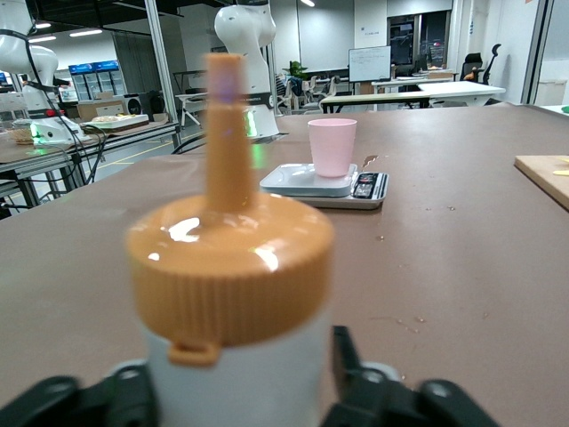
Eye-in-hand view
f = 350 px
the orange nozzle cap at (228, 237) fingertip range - 0.089 m.
